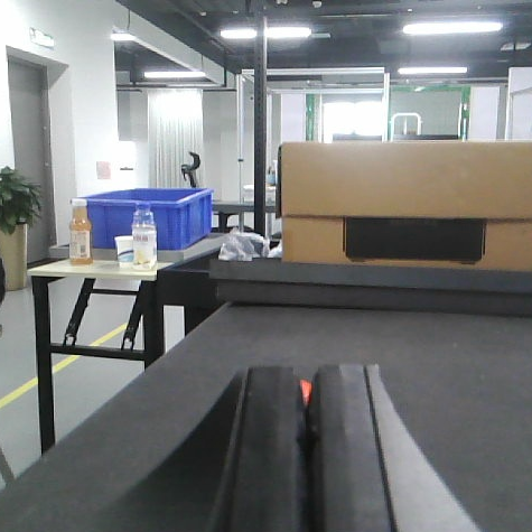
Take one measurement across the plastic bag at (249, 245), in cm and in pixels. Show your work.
Actual size ≈ 12.9 cm
Edges: (223, 245), (268, 245)
Apparent size = 268 − 223 = 45 px
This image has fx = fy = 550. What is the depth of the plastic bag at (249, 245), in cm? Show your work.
Distance from the camera = focal length × actual size / apparent size = 550 × 12.9 / 45 = 157.7 cm
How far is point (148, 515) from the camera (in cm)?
7.9
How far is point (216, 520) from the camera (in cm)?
7.1
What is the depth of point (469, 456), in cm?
48.4
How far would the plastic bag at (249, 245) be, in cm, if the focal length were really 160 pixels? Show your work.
Distance from the camera = focal length × actual size / apparent size = 160 × 12.9 / 45 = 45.9 cm
